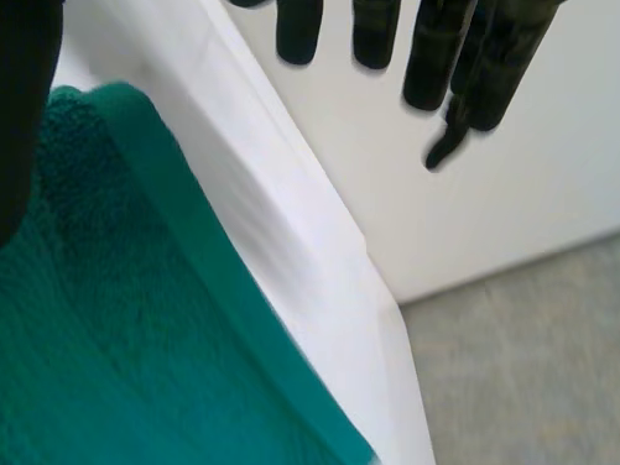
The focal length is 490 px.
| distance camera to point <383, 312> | 66.1 centimetres |
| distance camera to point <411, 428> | 56.9 centimetres |
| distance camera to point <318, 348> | 37.7 centimetres |
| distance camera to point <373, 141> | 61.7 centimetres |
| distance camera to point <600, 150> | 64.0 centimetres |
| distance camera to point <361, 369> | 46.4 centimetres |
